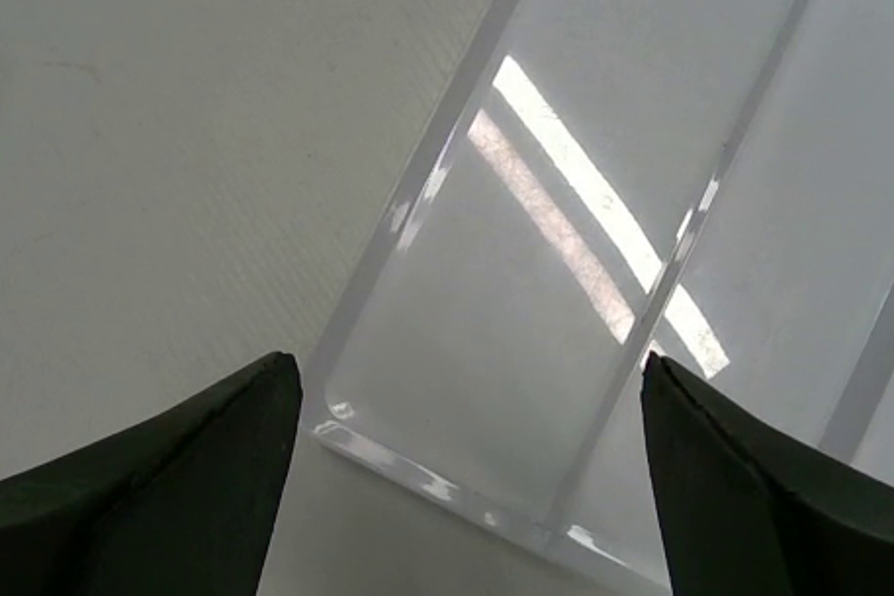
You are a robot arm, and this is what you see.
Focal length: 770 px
Operator: How far is the white tray seen at [781, 129] displaced sideways from the gripper fingers? Reply in plain English.
Robot: Centering the tool tip on the white tray seen at [781, 129] calls for a sideways translation of 4.5 inches to the right.
Operator: Please estimate how far the white tray seen at [781, 129] lies ahead of the gripper tips along its pointing axis. Reply in plain English.
Robot: Only counting the approach direction, the white tray seen at [781, 129] is forward of the fingertip plane by 6.1 inches.
